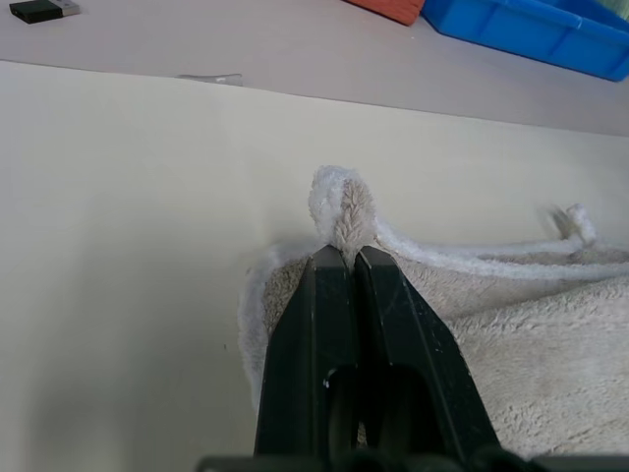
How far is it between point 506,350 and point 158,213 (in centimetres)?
13.3

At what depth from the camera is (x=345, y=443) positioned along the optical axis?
6.4 centimetres

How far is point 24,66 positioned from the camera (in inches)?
7.71

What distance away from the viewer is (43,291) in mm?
124

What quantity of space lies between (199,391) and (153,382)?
14mm

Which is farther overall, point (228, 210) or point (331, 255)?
point (228, 210)

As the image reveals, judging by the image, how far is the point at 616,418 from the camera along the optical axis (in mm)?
115

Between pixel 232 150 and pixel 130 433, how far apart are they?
5.28 inches

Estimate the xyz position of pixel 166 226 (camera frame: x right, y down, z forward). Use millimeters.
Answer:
(-58, -5, 153)

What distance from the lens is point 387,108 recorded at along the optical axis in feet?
0.911

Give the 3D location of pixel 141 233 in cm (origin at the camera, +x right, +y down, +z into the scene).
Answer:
(-6.6, -0.2, 14.8)

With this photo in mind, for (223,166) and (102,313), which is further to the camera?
(223,166)

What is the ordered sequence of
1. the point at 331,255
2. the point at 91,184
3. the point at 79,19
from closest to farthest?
the point at 331,255 → the point at 91,184 → the point at 79,19

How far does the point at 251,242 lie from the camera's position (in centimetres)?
15.7

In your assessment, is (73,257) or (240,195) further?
(240,195)

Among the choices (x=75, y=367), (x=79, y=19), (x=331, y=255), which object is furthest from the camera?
(x=79, y=19)

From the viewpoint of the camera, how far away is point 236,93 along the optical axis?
234 mm

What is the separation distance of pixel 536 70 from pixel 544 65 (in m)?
0.045

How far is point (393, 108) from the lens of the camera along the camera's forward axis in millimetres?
280

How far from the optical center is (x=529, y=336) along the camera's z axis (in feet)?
0.368

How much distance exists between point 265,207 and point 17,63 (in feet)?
0.500

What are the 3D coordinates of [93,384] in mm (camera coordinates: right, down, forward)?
(-64, 43, 111)

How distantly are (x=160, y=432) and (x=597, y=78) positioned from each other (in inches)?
26.51
